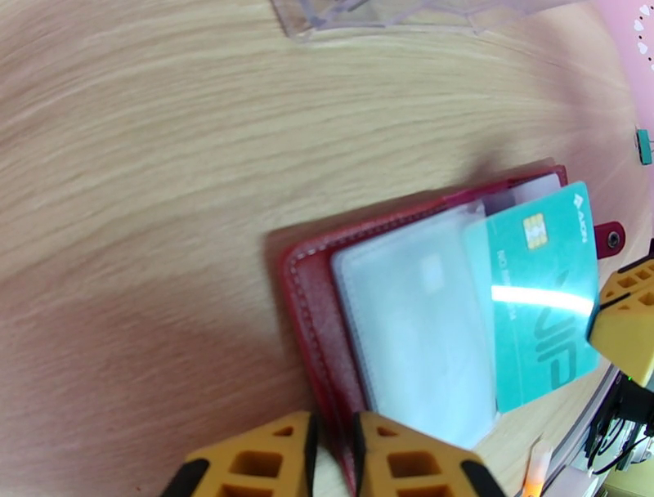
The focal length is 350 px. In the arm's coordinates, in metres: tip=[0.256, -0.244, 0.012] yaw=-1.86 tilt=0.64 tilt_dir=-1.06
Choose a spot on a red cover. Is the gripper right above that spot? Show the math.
Red cover: at (314, 295)
Spot straight below the gripper: (336, 423)
Offset right in the picture ≈ -0.006 m
Offset up in the picture ≈ 0.039 m
Picture right, in the arm's axes = (cos(yaw), sin(yaw)) = (cos(-1.86), sin(-1.86)) = (-0.285, -0.958)
Picture up, in the arm's axes = (-sin(yaw), cos(yaw)) = (0.958, -0.285)
Move = offset right × picture right + offset up × picture up = -0.006 × (-0.285, -0.958) + 0.039 × (0.958, -0.285) = (0.039, -0.005) m
Goal = tip + move = (0.256, -0.244) + (0.039, -0.005) = (0.295, -0.249) m
Length of the move = √(0.039² + (-0.005)²) = 0.039 m
Lined up (within 0.02 m)? 0.039 ≥ 0.02, so no
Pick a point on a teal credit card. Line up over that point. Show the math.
Teal credit card: at (540, 286)
Spot straight below the gripper: (336, 423)
Offset right in the picture ≈ 0.074 m
Offset up in the picture ≈ 0.037 m
Picture right, in the arm's axes = (cos(yaw), sin(yaw)) = (cos(-1.86), sin(-1.86)) = (-0.285, -0.958)
Picture up, in the arm's axes = (-sin(yaw), cos(yaw)) = (0.958, -0.285)
Move = offset right × picture right + offset up × picture up = 0.074 × (-0.285, -0.958) + 0.037 × (0.958, -0.285) = (0.014, -0.081) m
Goal = tip + move = (0.256, -0.244) + (0.014, -0.081) = (0.270, -0.325) m
Length of the move = √(0.014² + (-0.081)²) = 0.082 m
Lined up before the move (within 0.02 m)? 0.082 ≥ 0.02, so no
